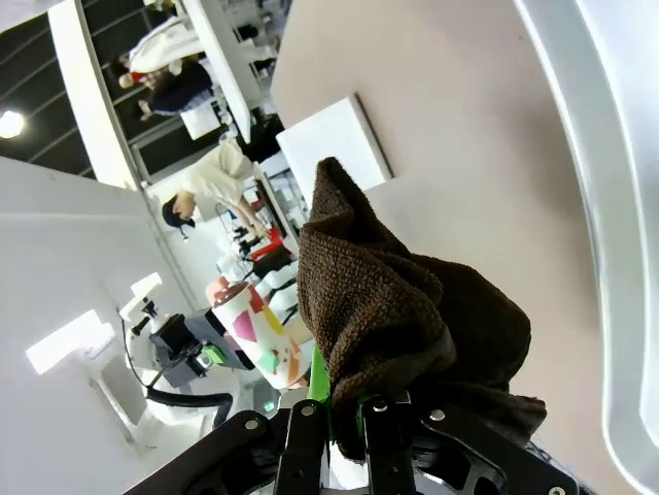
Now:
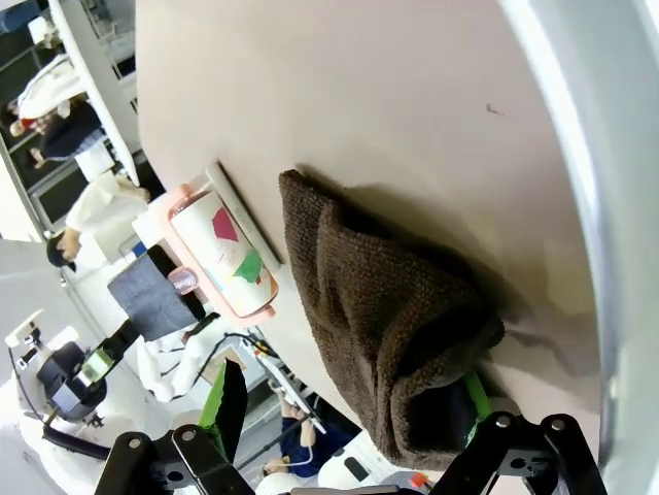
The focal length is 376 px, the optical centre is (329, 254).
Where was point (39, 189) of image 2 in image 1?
[141, 141]
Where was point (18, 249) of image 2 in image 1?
[115, 194]
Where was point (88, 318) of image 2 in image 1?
[173, 267]
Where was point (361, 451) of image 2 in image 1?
hidden
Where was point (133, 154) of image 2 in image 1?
[249, 111]
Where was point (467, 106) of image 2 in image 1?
[511, 39]
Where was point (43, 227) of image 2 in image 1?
[141, 177]
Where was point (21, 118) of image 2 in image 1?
[131, 71]
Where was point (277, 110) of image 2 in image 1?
[412, 50]
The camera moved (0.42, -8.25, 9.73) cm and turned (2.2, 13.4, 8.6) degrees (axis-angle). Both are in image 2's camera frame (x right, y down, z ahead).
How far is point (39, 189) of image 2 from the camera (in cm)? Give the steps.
Match in image 1: (141, 141)
Lens distortion: too large to triangulate
Depth ≈ 416.6 cm
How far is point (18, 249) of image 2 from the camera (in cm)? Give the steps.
Match in image 1: (115, 194)
Lens distortion: too large to triangulate
Depth ≈ 366.1 cm
